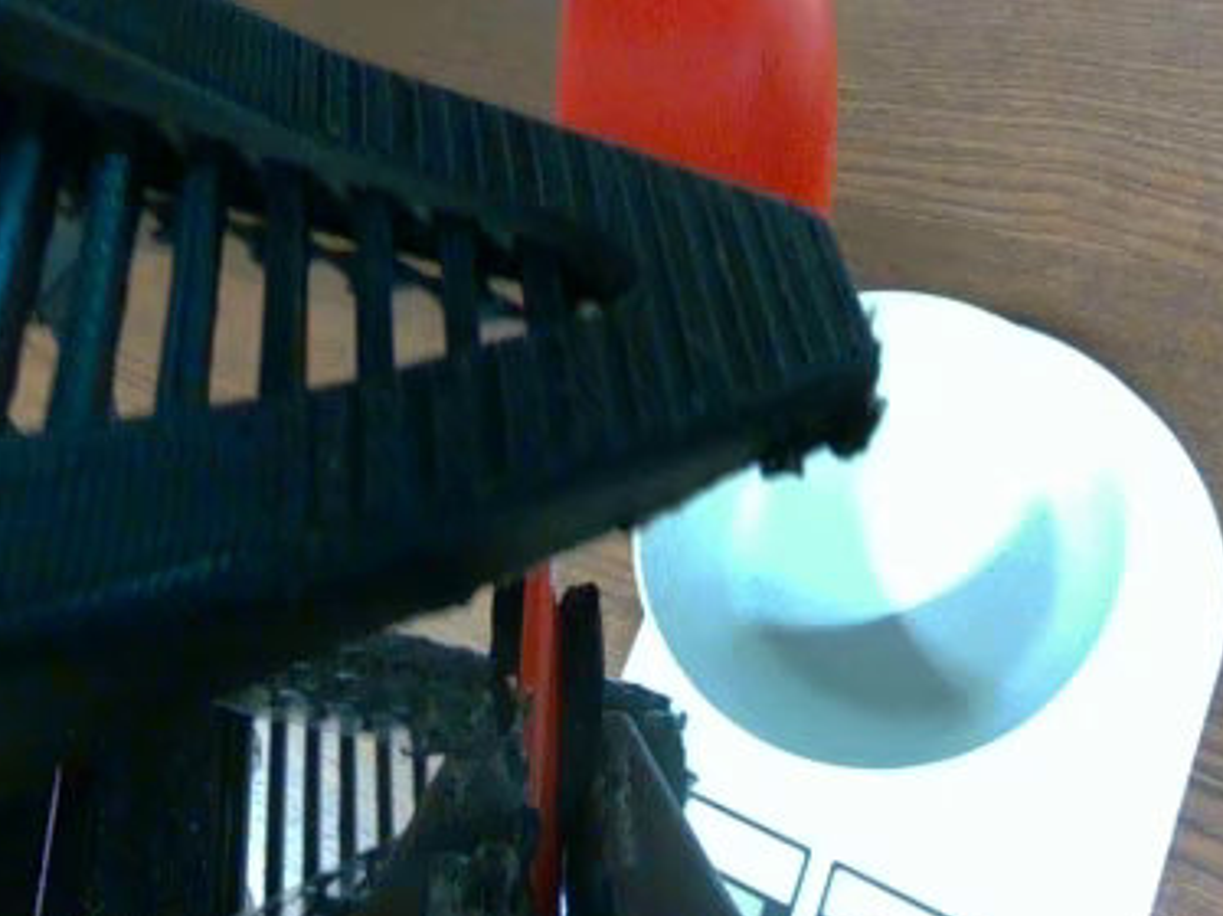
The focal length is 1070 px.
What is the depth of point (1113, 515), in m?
0.276
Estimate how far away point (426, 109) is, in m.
0.069
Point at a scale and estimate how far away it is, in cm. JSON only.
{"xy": [927, 642], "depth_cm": 28.4}
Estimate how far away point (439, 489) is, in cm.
5.6
